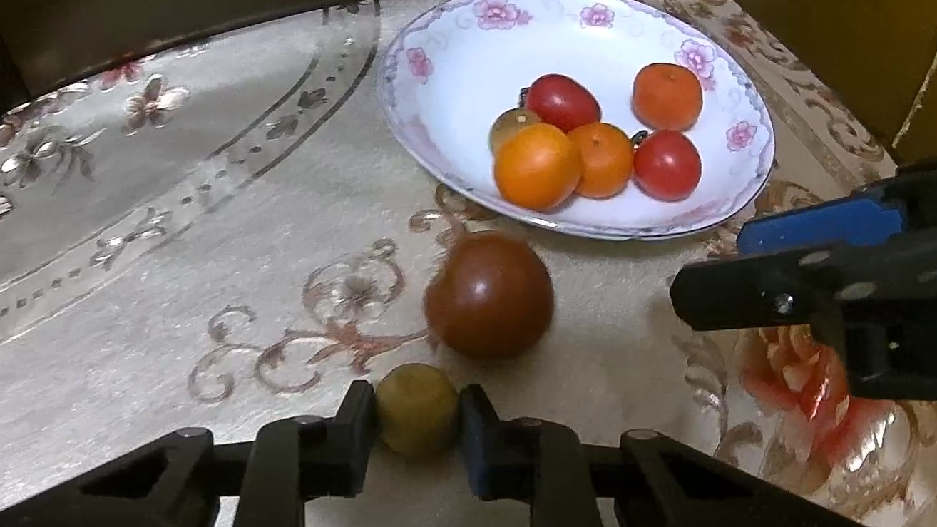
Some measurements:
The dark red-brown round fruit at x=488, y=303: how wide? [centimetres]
approx. 3.8 centimetres
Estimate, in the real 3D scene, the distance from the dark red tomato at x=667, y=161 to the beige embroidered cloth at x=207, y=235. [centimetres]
approx. 18.8 centimetres
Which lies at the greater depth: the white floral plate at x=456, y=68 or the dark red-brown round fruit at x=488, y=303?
the white floral plate
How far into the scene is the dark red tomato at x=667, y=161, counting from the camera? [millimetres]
approx. 186 millimetres
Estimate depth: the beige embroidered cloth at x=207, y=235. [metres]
approx. 0.210 metres
